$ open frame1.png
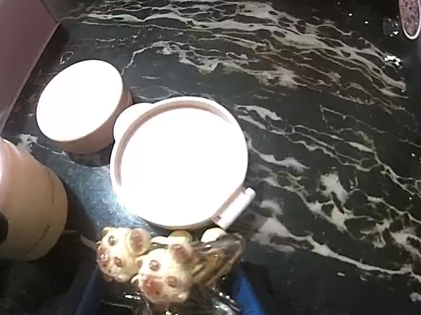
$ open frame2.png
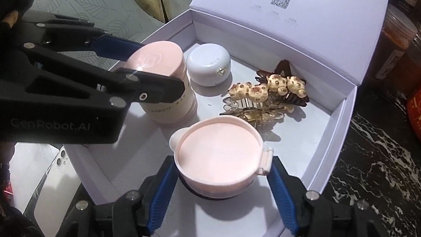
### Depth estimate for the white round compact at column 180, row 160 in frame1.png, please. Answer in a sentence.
The white round compact at column 180, row 160 in frame1.png lies at roughly 0.132 m from the camera.

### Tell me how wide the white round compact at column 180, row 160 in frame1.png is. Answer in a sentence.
The real-world width of the white round compact at column 180, row 160 in frame1.png is close to 0.058 m.

